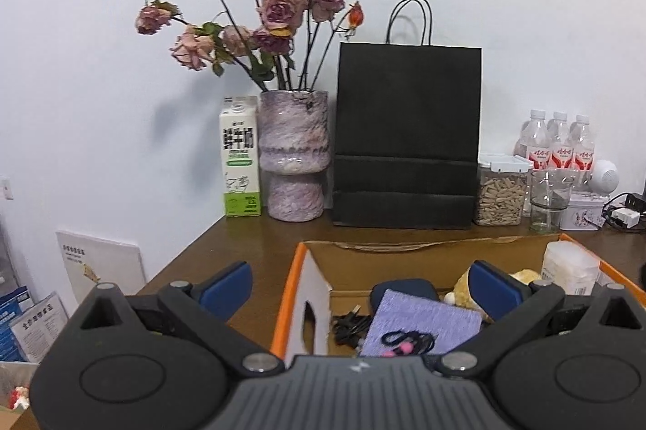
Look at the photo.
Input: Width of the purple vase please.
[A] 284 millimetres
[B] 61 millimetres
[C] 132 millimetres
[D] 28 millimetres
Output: C
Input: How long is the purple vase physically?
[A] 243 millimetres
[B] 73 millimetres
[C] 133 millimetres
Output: A
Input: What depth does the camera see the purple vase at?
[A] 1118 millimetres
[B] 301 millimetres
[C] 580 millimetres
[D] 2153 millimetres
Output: C
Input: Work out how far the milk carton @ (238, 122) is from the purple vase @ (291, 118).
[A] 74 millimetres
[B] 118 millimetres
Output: B
